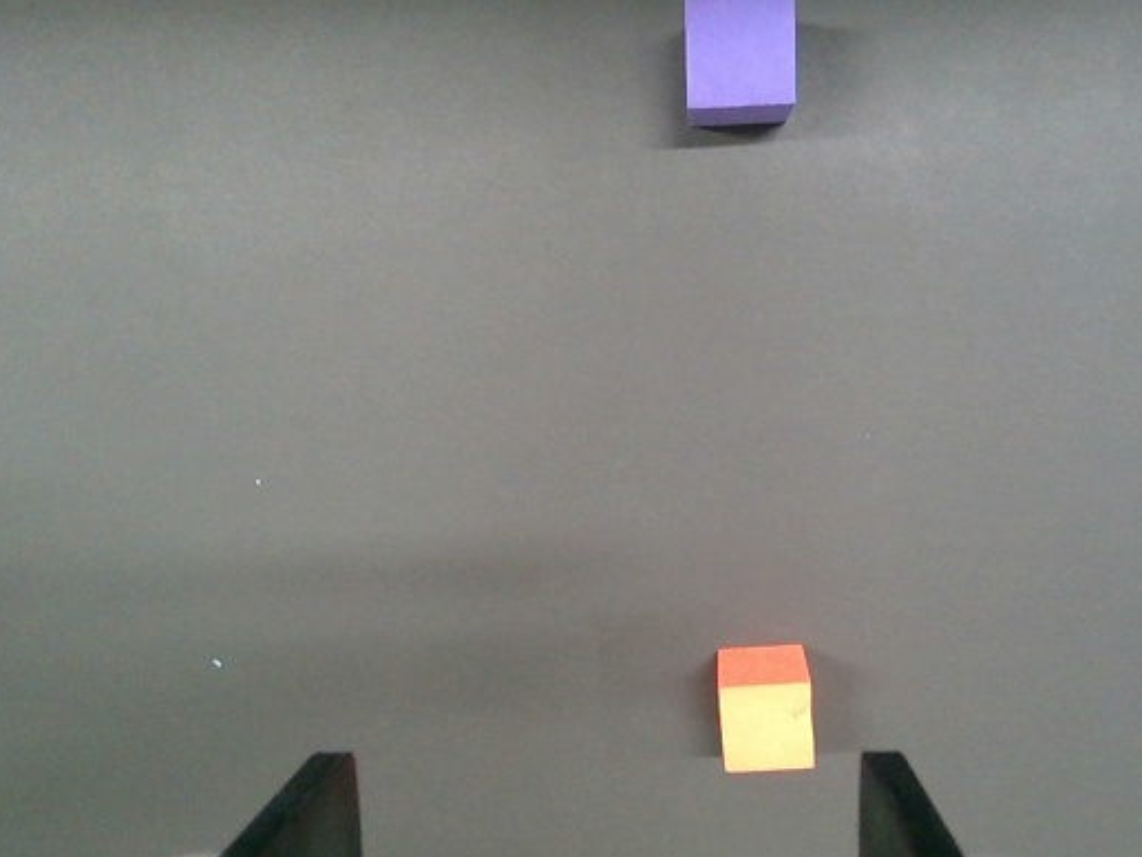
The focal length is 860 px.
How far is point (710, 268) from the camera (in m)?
0.56
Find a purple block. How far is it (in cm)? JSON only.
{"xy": [738, 29], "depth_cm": 47.4}
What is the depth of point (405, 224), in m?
0.57
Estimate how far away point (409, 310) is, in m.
0.58
